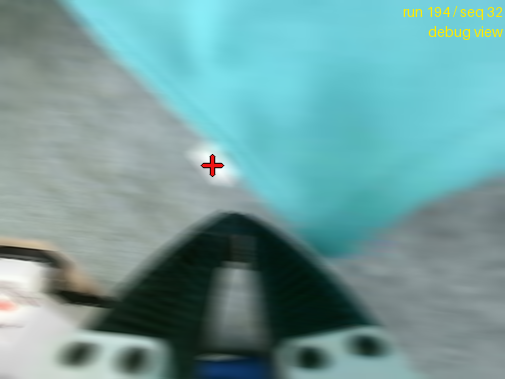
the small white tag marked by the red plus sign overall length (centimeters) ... 2
